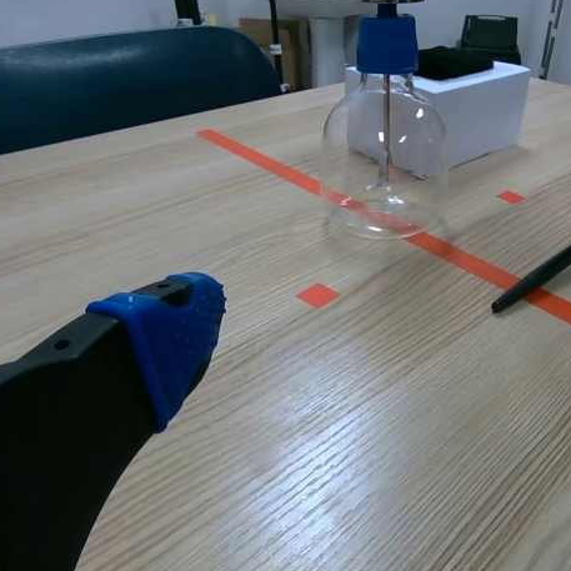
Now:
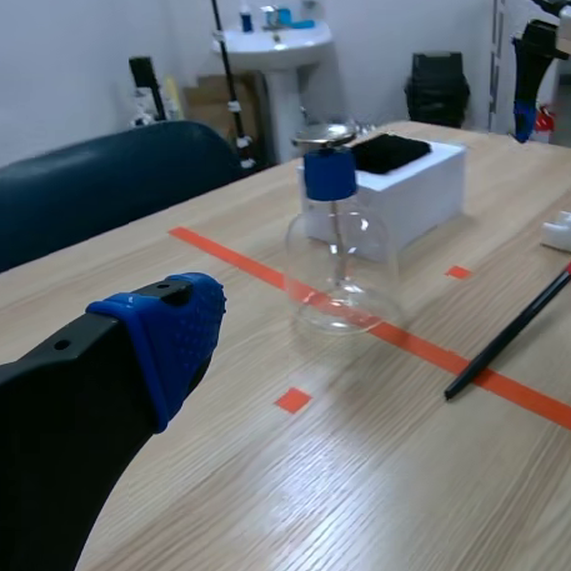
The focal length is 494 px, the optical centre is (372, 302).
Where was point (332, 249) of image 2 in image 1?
[380, 137]
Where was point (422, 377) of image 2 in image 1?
[467, 289]
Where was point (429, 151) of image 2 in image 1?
[491, 67]
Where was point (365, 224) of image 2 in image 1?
[420, 112]
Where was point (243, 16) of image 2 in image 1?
out of view
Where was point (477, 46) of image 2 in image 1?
[535, 14]
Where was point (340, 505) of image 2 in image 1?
[364, 403]
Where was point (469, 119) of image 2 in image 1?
hidden
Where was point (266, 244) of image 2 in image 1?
[301, 152]
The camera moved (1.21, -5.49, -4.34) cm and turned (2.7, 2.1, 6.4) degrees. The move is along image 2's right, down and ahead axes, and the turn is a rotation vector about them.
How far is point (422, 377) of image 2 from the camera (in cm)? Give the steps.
Match in image 1: (467, 289)
Lens distortion: small
Without the rotation = (467, 289) rotated by (-2.7, -2.1, -6.4) degrees = (448, 303)
Shift in y = 303 − 377 = -74 px
Pixels from centre = 303 − 302 = 1 px
Depth = (focal length × move down − pixels from centre × move ahead) ÷ shift = (494 × (-5.49) − 1 × (-4.34)) ÷ (-74) = (-2712.06 − (-4.34)) ÷ (-74) = -2707.72 ÷ (-74) = 36.6 cm
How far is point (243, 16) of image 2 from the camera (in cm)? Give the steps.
Match in image 1: out of view, so can't triangulate
Depth ≈ 243.4 cm
